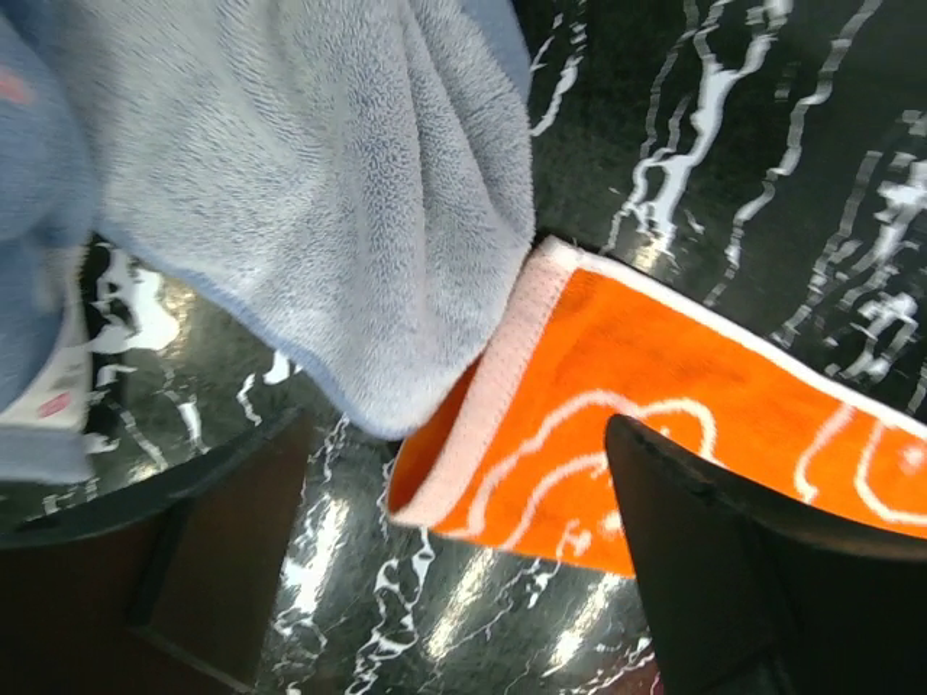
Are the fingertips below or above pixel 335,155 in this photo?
below
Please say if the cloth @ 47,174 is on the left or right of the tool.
left
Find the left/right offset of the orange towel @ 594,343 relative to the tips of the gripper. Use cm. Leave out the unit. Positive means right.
5.1
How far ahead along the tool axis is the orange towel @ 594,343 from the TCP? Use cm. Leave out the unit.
6.0
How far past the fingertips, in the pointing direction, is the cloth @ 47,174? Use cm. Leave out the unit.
4.4
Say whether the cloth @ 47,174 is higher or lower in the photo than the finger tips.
higher
